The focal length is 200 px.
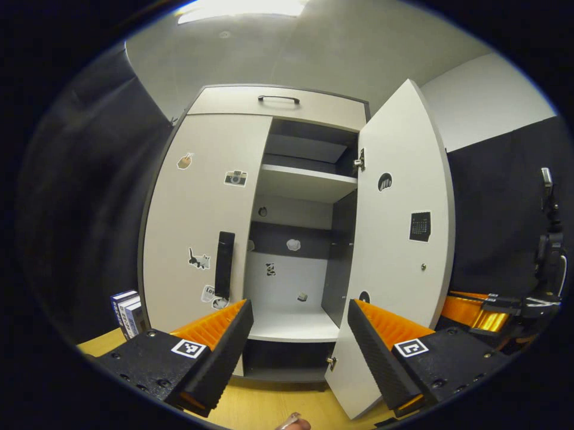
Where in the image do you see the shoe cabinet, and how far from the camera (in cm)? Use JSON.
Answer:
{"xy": [277, 104], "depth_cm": 43.2}

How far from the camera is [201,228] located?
1.207 ft

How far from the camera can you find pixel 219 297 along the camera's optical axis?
0.346m

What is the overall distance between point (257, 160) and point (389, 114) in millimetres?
292

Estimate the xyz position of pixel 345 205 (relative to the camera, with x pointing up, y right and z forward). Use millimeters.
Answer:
(34, 173, 548)

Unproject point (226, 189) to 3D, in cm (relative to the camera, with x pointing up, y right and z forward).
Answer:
(6.2, -12.7, 38.5)

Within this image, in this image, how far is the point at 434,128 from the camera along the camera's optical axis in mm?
164

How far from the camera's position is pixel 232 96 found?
43.4 centimetres

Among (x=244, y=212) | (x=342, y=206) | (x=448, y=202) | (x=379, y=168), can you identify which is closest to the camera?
(x=448, y=202)

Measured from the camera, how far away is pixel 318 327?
44.1 centimetres

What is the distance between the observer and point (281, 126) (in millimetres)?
463

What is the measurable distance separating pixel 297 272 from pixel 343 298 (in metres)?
0.251

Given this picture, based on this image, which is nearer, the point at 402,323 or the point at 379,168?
the point at 402,323

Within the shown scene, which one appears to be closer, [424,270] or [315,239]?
[424,270]

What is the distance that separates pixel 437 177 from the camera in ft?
0.534

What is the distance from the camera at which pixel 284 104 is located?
0.433m

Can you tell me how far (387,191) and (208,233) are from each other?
34.6 cm

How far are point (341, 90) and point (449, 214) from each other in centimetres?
166.2
